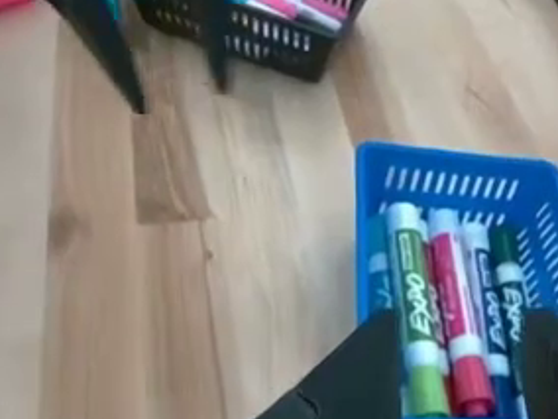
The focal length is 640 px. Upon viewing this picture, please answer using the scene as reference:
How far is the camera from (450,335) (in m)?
0.300

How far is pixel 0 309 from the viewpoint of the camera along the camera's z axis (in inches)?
12.92

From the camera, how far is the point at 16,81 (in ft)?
1.388

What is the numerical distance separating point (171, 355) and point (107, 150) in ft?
0.450

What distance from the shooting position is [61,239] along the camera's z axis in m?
0.355

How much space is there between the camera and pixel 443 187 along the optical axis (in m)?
0.345

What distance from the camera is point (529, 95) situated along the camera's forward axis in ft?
1.496

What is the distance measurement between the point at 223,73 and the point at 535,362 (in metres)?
0.171

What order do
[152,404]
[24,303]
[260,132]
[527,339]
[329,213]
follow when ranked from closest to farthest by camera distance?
1. [527,339]
2. [152,404]
3. [24,303]
4. [329,213]
5. [260,132]

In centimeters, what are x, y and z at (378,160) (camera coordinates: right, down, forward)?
(5.3, -2.6, 33.5)

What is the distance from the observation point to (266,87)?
0.437 metres

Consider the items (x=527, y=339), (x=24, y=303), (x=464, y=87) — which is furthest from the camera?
(x=464, y=87)

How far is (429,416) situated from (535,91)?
0.294 metres

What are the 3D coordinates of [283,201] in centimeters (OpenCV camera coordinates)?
(0.5, -0.4, 37.9)

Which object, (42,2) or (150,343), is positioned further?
(42,2)

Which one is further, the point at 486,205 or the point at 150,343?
the point at 486,205

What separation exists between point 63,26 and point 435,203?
27.8 centimetres

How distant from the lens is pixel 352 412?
6.9cm

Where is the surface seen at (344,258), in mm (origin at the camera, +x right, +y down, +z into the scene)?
(38, 27, 356)

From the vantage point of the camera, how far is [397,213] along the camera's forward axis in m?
0.334

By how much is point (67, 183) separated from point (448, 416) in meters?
0.239

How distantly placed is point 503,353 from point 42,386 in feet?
0.704

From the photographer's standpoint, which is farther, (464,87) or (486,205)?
(464,87)
